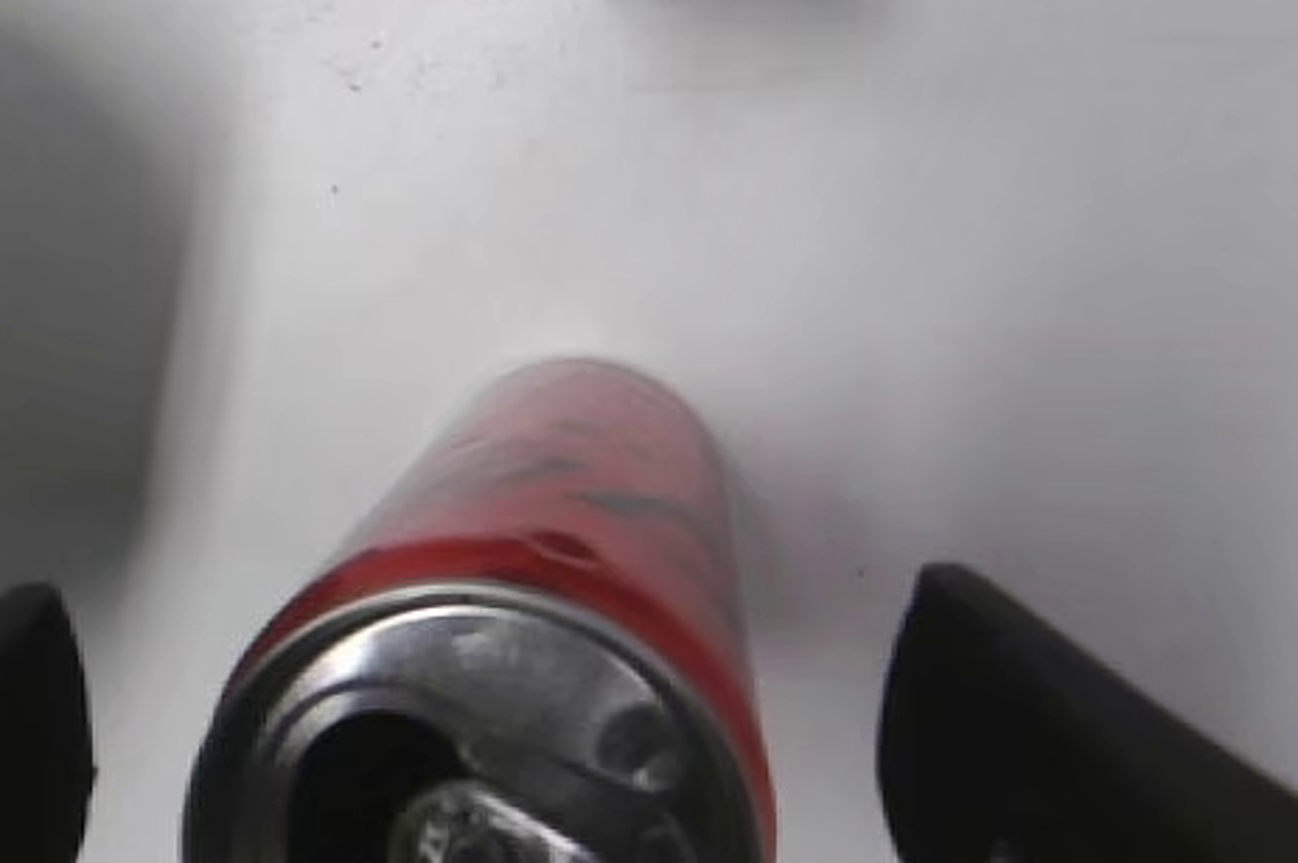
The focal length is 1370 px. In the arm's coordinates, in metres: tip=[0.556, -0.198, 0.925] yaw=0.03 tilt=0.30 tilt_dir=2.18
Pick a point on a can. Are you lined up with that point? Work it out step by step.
Can: at (480, 816)
Spot straight below the gripper: (488, 692)
Offset right in the image ≈ 0.000 m
Offset up in the image ≈ -0.012 m
Image right, in the arm's axes = (cos(yaw), sin(yaw)) = (cos(0.03), sin(0.03)) = (1.000, 0.030)
Image up, in the arm's axes = (-sin(yaw), cos(yaw)) = (-0.030, 1.000)
Move = offset right × image right + offset up × image up = 0.000 × (1.000, 0.030) + (-0.012) × (-0.030, 1.000) = (0.000, -0.012) m
New position = tip + move = (0.556, -0.198) + (0.000, -0.012) = (0.556, -0.210) m
Distance to move = √(0.000² + (-0.012)²) = 0.012 m
Lined up (within 0.02 m)? 0.012 < 0.02, so yes
